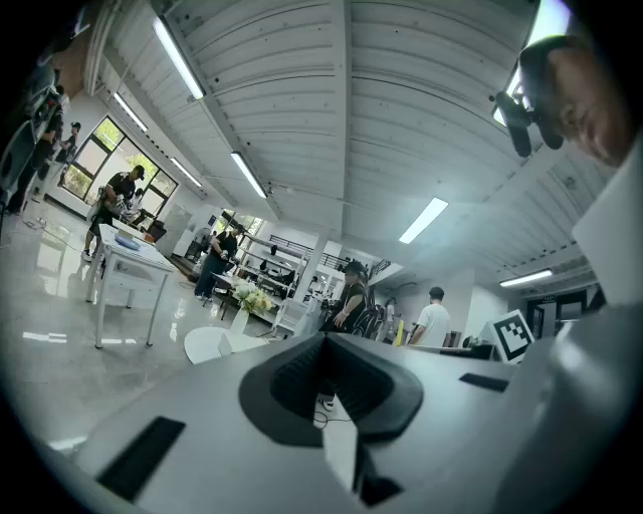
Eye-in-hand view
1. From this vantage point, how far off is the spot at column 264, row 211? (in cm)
443 cm
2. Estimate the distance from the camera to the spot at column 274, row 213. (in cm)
400 cm
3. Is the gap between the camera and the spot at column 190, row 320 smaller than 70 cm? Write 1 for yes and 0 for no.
0
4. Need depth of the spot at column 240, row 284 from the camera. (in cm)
74 cm
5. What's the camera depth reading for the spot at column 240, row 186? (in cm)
350 cm
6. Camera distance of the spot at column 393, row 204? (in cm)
229 cm
